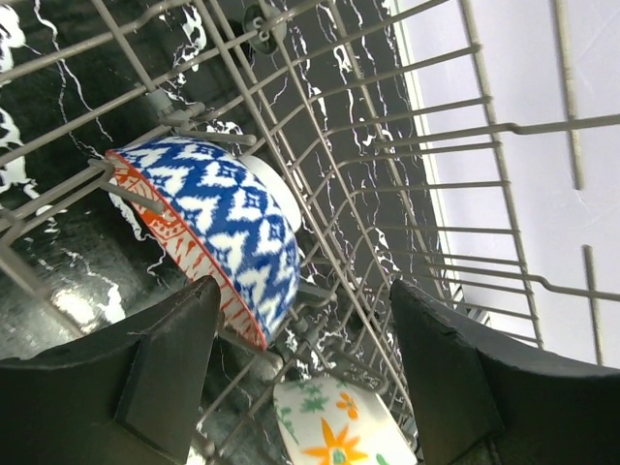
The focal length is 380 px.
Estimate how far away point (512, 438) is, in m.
0.065
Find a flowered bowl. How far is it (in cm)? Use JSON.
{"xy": [332, 421], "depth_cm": 21.0}
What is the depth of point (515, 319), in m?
0.644
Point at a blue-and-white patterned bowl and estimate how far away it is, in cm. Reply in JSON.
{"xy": [223, 227], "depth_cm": 13.7}
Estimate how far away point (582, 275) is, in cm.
52.8
